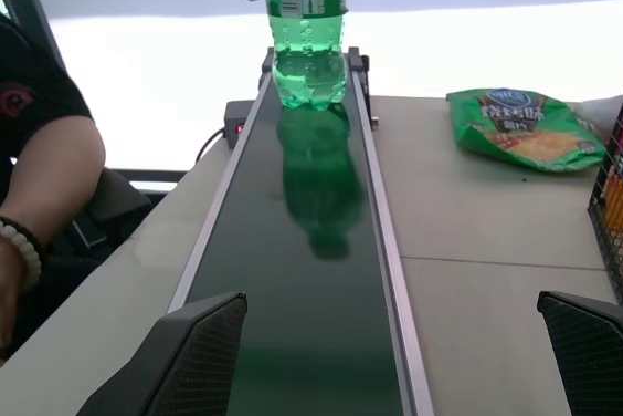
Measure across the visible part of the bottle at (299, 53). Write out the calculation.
Actual size: about 5.4 cm
Endpoints: (275, 53), (340, 53)
Apparent size = 340 - 275 = 65 px
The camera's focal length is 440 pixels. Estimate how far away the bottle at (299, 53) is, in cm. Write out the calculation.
Depth = focal length * actual size / apparent size = 440 * 5.4 / 65 = 36.6 cm
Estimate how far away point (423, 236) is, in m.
0.34
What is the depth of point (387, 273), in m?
0.19
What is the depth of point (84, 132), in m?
0.55
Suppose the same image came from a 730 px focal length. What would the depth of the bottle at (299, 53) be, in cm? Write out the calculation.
Depth = focal length * actual size / apparent size = 730 * 5.4 / 65 = 60.6 cm
